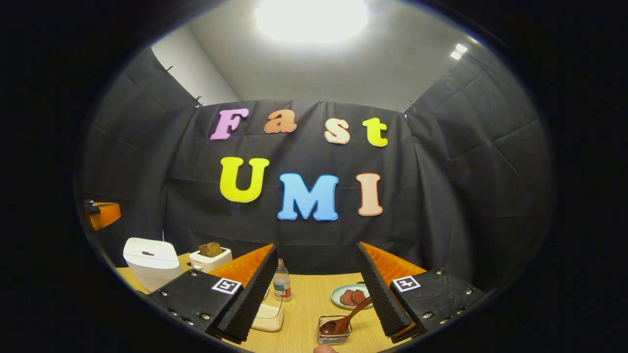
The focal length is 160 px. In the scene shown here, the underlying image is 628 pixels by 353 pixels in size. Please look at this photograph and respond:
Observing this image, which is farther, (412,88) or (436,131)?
(412,88)

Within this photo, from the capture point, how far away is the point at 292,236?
0.900 m

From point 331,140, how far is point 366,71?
1.767m

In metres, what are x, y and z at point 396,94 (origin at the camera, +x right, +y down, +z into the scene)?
(1.419, -1.679, 2.083)

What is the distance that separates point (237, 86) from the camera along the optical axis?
83.85 inches

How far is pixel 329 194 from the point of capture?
982 millimetres

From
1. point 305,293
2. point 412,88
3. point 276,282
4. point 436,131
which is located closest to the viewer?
point 276,282

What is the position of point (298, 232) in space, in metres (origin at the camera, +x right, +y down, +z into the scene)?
(-0.106, 0.366, 0.910)

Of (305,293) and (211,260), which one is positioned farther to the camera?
(305,293)

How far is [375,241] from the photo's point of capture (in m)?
0.876

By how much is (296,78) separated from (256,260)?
275.6 centimetres

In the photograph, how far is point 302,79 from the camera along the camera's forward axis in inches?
80.66

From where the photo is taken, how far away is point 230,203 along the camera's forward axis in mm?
905

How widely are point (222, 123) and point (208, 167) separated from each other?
1.478 feet

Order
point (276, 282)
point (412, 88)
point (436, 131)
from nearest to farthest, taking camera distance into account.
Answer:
point (276, 282) < point (436, 131) < point (412, 88)

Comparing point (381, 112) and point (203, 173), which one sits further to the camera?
point (381, 112)

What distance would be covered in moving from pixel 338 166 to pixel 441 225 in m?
0.788

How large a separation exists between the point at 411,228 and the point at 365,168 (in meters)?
0.563

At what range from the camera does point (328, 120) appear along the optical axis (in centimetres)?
113.8

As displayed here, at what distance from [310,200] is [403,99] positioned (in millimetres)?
2691

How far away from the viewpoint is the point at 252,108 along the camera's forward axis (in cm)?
113.1

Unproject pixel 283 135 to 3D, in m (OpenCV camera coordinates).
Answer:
(-0.226, -0.362, 1.068)

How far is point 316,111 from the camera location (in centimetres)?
116.5
